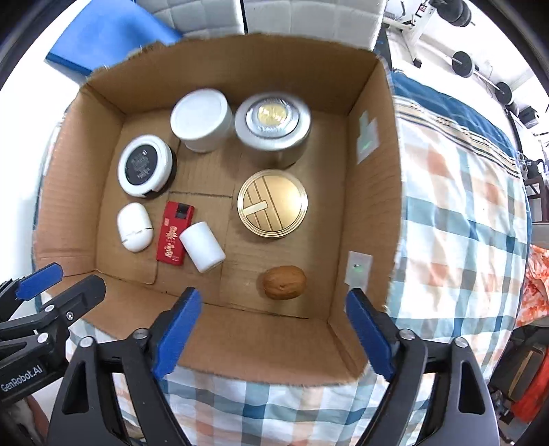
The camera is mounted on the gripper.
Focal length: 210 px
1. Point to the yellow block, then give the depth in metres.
Yellow block not visible.
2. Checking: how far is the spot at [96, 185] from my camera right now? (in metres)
0.212 m.
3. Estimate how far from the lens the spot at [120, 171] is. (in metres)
0.196 m.
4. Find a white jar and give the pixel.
[201, 118]
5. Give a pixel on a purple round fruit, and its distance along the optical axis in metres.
Not in frame.
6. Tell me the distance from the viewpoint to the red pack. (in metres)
0.214 m.
